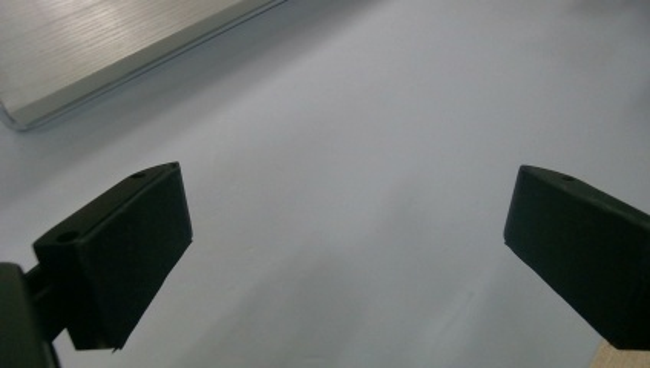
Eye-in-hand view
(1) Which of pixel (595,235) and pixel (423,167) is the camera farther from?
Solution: pixel (423,167)
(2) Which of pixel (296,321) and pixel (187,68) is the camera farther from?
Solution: pixel (187,68)
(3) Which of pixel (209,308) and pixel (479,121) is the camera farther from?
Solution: pixel (479,121)
